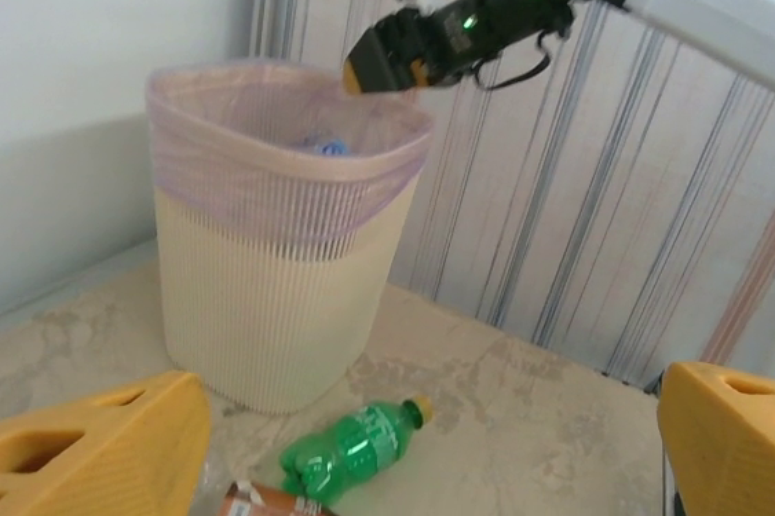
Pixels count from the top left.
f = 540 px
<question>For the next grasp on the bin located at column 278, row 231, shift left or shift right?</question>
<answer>left</answer>
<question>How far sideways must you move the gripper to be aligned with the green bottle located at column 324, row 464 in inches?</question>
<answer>left: 3.5 inches</answer>
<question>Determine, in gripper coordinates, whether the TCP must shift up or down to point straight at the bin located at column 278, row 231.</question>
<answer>down</answer>
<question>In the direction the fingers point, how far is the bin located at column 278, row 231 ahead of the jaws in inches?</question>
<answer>12.7 inches</answer>
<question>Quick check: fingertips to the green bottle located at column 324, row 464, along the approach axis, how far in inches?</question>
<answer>9.4 inches</answer>
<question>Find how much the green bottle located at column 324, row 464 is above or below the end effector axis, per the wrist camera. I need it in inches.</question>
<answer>down: 13.2 inches</answer>
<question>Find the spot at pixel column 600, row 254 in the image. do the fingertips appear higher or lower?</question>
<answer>lower</answer>
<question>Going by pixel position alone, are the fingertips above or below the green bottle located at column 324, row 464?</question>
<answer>above</answer>
